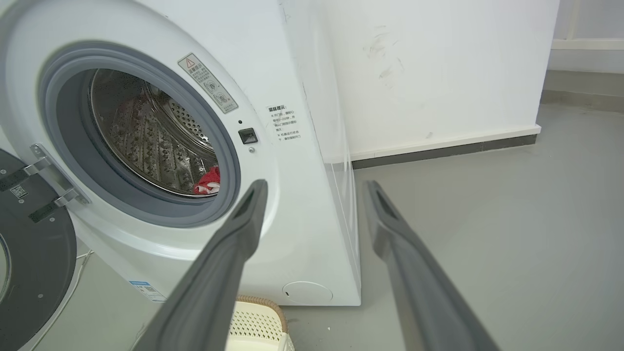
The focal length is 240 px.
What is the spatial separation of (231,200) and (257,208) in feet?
1.145

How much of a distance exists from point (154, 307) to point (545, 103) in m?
1.748

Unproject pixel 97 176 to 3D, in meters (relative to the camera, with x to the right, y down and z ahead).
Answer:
(-0.412, 0.011, 0.458)

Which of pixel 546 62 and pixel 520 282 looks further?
pixel 546 62

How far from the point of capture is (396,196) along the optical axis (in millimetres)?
844

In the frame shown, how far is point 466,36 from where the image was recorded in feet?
2.353

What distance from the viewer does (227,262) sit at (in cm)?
7.2

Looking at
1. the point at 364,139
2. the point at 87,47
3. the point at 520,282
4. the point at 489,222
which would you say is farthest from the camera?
the point at 364,139

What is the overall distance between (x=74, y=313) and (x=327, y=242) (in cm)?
98.2

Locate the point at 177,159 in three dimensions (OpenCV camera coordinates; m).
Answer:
(-0.418, -0.038, 0.760)

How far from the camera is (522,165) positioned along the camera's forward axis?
795 mm

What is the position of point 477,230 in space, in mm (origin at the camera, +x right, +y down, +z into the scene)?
(466, 163, 649)

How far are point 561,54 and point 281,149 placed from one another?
1508mm

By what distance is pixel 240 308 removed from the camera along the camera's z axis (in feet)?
1.697

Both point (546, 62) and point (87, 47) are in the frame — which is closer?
point (87, 47)

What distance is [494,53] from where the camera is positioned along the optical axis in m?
0.730

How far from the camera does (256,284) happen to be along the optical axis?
1.787ft

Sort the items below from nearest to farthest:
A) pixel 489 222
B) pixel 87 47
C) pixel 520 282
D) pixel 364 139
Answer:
pixel 87 47 < pixel 520 282 < pixel 489 222 < pixel 364 139

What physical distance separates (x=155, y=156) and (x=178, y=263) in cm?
34.6

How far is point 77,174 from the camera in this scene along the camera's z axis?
17.32 inches

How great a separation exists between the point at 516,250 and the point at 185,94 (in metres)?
0.783

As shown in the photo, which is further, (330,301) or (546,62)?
(546,62)

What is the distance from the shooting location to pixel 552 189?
0.683 m
